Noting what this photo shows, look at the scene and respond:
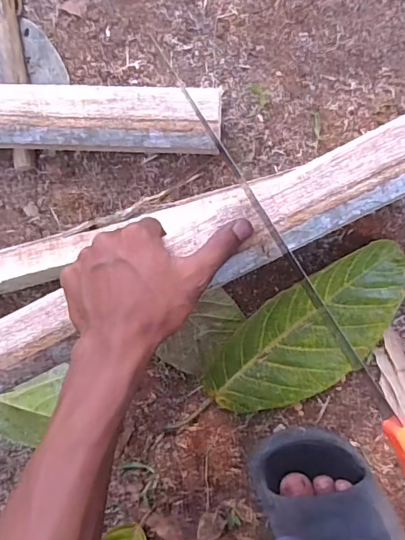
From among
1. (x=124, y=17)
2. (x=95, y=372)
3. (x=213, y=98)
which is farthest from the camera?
(x=124, y=17)

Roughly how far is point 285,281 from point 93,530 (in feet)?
0.897

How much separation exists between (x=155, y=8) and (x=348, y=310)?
369 millimetres

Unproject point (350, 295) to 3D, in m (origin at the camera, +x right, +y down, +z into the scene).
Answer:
(0.146, 0.024, 0.452)

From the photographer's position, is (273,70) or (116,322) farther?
(273,70)

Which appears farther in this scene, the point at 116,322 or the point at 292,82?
the point at 292,82

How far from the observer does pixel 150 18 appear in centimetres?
47.8

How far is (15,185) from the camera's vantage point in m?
0.511

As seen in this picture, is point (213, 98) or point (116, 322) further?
point (213, 98)

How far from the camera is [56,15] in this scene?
1.608 feet

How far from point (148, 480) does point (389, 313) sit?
0.308m

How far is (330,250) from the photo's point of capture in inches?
17.97

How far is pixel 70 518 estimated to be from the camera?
0.942ft

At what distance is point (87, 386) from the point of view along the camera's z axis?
32.3 cm

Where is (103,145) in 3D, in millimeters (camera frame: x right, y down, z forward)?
(-97, -123, 458)

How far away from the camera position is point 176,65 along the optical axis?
476 mm

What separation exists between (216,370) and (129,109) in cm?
26.7

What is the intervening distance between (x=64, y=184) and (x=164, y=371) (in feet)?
0.750

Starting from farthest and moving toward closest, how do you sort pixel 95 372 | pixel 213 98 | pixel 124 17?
pixel 124 17, pixel 213 98, pixel 95 372

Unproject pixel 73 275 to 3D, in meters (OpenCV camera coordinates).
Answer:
(-0.099, 0.004, 0.360)

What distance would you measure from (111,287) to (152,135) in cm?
17.3

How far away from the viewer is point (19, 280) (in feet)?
1.591

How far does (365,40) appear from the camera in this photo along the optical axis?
44.1 cm
